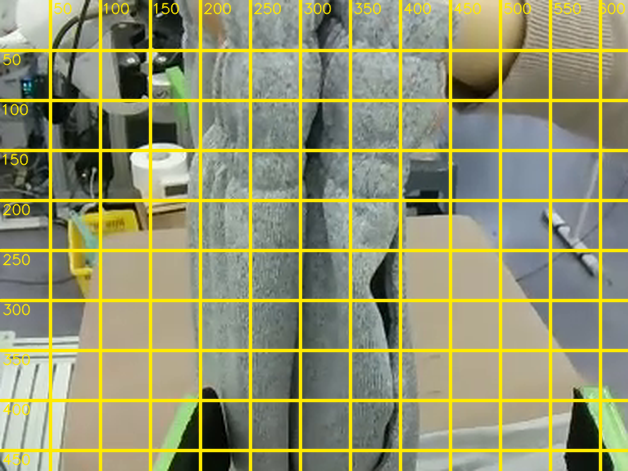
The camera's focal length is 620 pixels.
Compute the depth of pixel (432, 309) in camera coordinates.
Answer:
About 0.79 m from the camera.
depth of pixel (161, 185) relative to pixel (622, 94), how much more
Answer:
Depth difference is 1.89 m.
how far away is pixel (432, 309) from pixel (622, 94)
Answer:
It comes to 0.55 m.
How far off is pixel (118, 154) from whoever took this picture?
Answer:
That's 2.42 m.
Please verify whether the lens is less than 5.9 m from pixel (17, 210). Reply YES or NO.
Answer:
YES
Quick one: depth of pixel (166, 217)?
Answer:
Approximately 2.21 m.
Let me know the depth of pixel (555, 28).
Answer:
The camera is 0.25 m from pixel (555, 28).
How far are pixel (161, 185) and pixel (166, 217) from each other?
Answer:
Around 0.12 m.
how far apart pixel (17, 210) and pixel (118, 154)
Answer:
I'd say 0.60 m.
